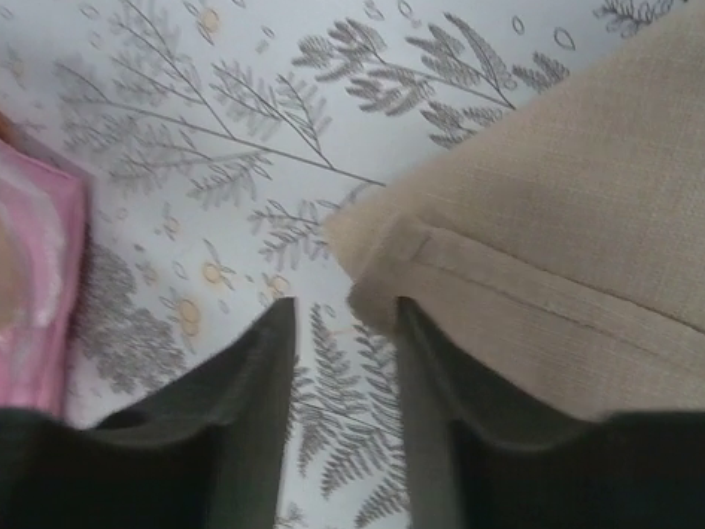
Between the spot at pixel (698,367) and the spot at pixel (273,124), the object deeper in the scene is the spot at pixel (273,124).
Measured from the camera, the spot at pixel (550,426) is 7.3 cm away.
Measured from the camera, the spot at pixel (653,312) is 14.9 cm away.
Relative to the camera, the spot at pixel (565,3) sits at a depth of 15.0 cm.
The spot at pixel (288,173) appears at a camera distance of 20.7 cm.
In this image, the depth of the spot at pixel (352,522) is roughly 23.8 cm.
